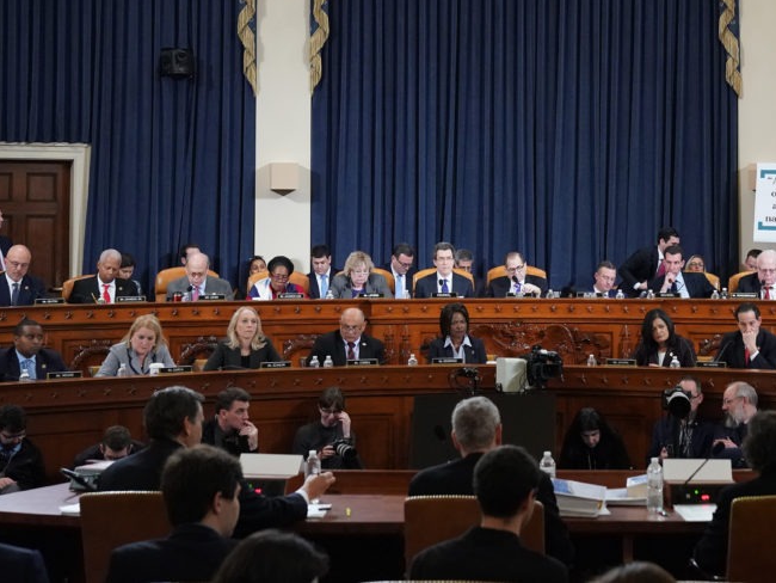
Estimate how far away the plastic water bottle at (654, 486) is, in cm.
539.8
